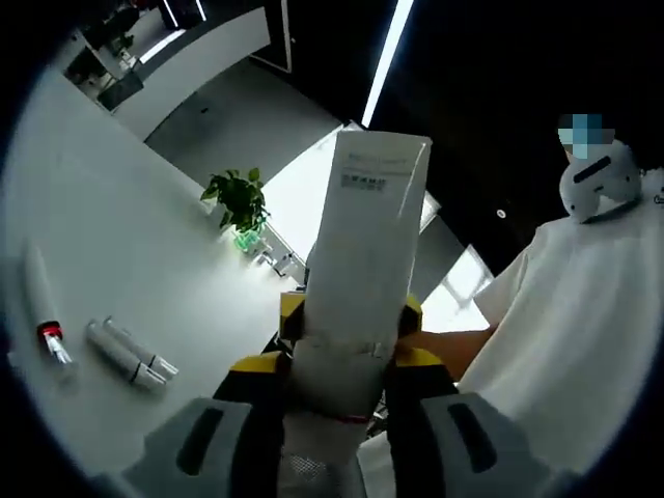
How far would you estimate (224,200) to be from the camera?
0.984 m

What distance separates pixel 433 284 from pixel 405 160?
9.378 feet

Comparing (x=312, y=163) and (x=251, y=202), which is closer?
(x=251, y=202)

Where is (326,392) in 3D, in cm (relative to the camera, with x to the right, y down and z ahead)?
(-0.4, 6.2, 8.0)

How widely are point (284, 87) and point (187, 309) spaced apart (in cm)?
340.4

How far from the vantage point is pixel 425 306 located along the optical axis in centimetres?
258.7

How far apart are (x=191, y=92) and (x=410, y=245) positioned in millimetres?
3317

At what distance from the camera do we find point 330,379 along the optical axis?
8.2cm

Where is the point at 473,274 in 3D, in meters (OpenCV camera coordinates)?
(1.964, 0.360, 2.671)

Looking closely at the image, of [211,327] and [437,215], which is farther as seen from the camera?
[437,215]

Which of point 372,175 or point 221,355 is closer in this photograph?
point 372,175

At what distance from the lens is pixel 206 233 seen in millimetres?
843

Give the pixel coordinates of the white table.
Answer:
[125,239]

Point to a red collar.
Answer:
(47,333)

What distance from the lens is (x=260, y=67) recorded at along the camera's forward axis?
2.524 m

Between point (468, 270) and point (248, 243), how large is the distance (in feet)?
9.190

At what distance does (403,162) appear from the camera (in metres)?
0.082

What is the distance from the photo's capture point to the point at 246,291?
2.530 ft

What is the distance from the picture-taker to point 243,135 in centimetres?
244.6
